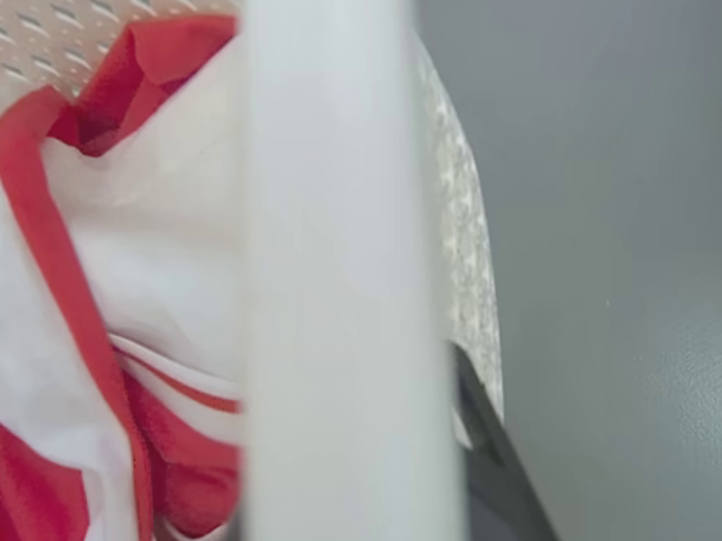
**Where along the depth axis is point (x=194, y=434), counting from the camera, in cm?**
It's 16.7cm away.

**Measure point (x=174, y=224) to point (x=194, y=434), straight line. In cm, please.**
Estimated: 5.1cm.

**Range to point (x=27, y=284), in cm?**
15.9cm.

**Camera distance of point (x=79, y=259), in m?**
Looks like 0.165m.

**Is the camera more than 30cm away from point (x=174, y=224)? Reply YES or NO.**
NO

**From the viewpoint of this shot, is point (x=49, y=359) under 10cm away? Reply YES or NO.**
NO

